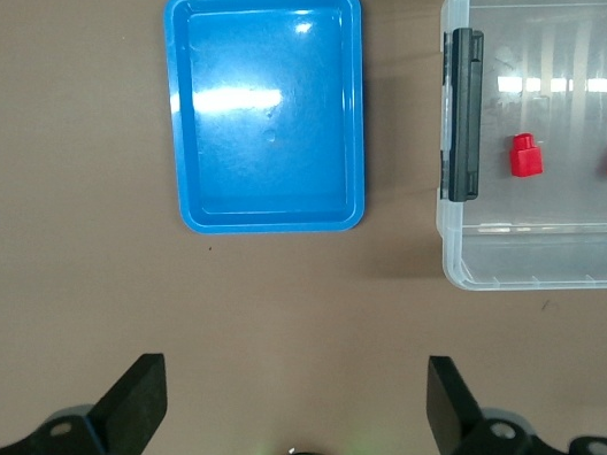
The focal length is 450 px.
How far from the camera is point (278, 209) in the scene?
2.178 ft

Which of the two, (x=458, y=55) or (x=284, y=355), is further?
(x=284, y=355)

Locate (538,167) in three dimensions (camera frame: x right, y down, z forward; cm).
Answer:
(32.0, -8.2, 58.7)

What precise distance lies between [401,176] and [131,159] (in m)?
0.396

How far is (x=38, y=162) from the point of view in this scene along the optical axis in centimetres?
67.2

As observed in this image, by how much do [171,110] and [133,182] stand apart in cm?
12.7

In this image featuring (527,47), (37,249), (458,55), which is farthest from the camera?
(37,249)

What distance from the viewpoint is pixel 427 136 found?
626 mm

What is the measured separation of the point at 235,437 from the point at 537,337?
0.513m

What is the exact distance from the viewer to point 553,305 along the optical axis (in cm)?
66.5

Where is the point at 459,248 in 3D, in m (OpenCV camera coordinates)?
(0.174, 0.024, 0.490)

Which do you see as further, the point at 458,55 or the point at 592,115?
the point at 592,115

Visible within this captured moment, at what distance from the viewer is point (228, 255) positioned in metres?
0.683

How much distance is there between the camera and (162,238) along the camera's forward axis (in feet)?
2.246

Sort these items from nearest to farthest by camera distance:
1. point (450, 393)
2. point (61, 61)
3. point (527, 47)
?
point (450, 393) → point (527, 47) → point (61, 61)

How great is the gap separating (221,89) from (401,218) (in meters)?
0.320

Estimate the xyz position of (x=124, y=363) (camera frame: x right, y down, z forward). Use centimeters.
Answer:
(-28.7, 21.9, 73.3)

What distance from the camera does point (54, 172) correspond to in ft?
2.211

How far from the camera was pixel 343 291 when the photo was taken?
68.3 centimetres

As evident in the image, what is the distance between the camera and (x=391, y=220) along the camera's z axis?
0.655m

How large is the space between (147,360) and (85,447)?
0.045 meters

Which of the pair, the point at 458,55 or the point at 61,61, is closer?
the point at 458,55

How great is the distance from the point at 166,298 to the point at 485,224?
49.9 cm
